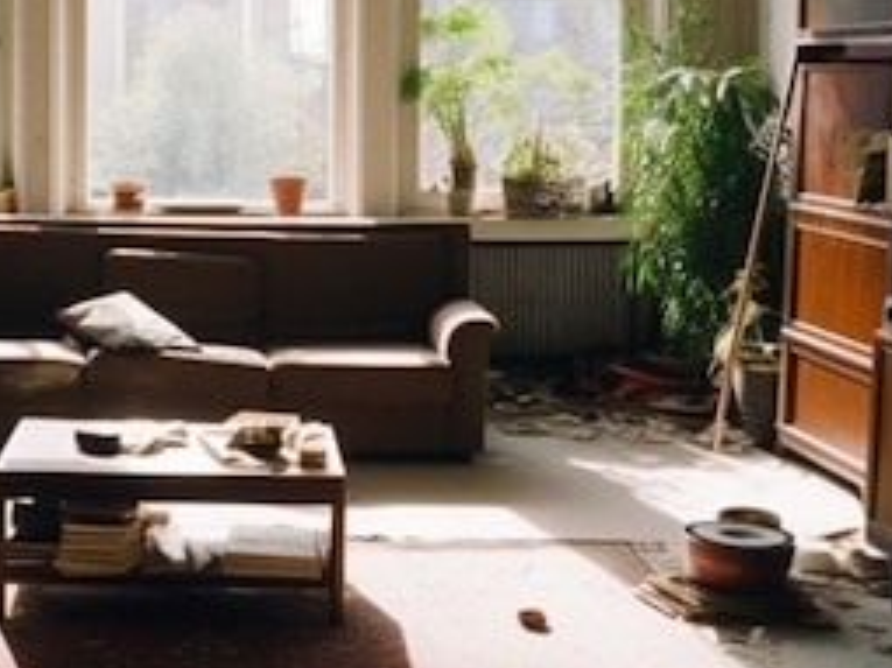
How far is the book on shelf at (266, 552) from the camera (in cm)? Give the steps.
Edge pixels: (216, 548), (328, 555)
Real size ≈ 27.5 cm
Apparent size = √((328 - 216)² + (555 - 548)²) = 112 px
Focal length ≈ 1610 px
Distance = focal length · real size / apparent size = 1610 · 27.5 / 112 = 395.3 cm
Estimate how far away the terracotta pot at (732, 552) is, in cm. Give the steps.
Edge pixels: (685, 557), (793, 557)
Real size ≈ 27.0 cm
Apparent size = 793 - 685 = 108 px
Distance = focal length · real size / apparent size = 1610 · 27.0 / 108 = 402.5 cm
